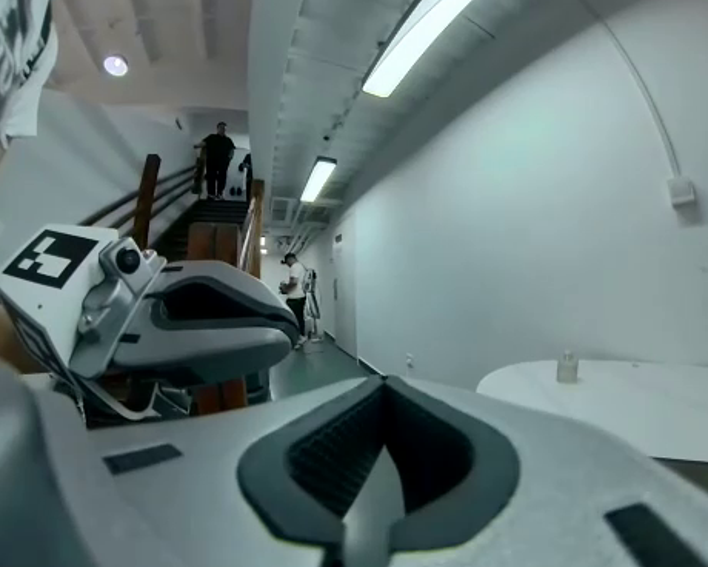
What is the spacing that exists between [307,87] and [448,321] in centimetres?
211.7

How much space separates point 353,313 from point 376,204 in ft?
4.970

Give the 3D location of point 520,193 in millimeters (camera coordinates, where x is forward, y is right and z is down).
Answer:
(944, 840, -450)

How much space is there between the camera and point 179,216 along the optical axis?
3.298 metres

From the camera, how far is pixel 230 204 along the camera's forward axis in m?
4.127

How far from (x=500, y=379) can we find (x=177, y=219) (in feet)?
14.307

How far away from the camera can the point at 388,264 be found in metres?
2.272

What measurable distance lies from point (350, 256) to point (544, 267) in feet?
8.605

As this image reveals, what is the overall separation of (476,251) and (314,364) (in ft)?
8.665

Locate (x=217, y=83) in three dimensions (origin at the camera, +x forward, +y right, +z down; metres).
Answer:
(2.888, -2.419, -3.270)

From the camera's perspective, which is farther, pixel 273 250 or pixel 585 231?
pixel 273 250

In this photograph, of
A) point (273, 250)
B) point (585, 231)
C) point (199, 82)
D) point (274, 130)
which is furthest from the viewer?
point (273, 250)

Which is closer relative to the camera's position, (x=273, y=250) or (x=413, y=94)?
(x=413, y=94)

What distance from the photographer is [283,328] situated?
0.441 ft

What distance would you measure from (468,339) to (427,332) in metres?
0.421

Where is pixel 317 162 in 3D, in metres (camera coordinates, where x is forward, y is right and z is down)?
(2.147, -0.383, -1.197)

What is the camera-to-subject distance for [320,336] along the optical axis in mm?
4571

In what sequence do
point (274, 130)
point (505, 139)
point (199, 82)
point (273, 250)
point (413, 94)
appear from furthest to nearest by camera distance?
point (273, 250)
point (199, 82)
point (274, 130)
point (413, 94)
point (505, 139)

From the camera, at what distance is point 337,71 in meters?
1.358

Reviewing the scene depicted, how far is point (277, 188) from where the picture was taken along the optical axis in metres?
3.583

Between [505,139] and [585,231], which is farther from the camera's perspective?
[505,139]

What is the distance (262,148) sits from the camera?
6.779ft

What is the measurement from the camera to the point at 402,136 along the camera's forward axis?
1.977 metres
